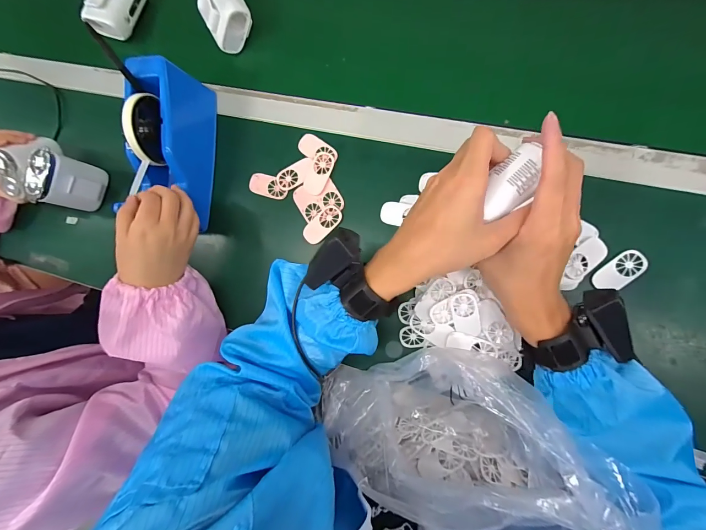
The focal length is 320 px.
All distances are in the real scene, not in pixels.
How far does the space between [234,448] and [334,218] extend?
0.910 feet

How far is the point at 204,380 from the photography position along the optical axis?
0.35 m

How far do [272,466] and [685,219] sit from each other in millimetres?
493

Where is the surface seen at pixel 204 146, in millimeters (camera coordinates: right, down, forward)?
(-206, -164, 446)

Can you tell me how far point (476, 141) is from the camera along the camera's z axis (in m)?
0.28

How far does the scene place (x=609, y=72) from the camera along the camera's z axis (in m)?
0.48

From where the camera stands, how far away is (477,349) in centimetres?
37.6

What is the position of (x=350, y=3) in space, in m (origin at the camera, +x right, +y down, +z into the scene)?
(-0.004, -0.455, 0.562)

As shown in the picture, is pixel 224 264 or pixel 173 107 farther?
pixel 224 264

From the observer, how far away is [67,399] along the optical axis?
40.0 centimetres

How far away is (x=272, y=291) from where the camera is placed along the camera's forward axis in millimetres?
365

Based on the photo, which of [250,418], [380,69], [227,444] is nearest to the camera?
[227,444]

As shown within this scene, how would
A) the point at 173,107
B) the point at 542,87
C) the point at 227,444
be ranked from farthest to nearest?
the point at 542,87 → the point at 173,107 → the point at 227,444

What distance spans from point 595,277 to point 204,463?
0.43 meters

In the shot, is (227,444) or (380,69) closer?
(227,444)

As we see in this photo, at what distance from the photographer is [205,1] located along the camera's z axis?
436mm

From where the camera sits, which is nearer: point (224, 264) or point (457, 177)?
point (457, 177)

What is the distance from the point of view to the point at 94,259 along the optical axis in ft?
1.75

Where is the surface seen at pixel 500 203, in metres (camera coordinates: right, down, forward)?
(0.131, -0.055, 0.288)

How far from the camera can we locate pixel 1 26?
711 millimetres

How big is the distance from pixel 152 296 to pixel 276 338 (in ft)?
0.48

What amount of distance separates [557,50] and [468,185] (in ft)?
1.47

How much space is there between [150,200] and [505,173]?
368 mm
